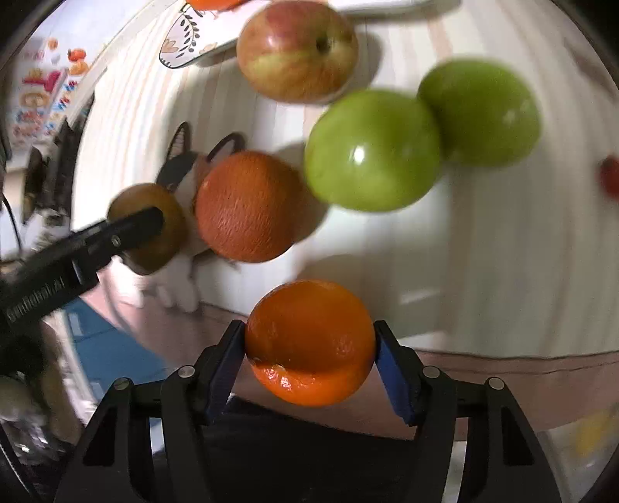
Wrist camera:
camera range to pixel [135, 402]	5.3 centimeters
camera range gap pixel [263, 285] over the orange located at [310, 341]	6.1 centimeters
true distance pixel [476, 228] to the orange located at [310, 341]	9.8 centimeters
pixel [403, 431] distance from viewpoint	12.5 centimeters
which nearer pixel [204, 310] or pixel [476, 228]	pixel [476, 228]
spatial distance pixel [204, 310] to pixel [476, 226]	18.8 centimeters
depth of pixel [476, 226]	10.0 centimeters
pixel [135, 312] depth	21.3 centimeters
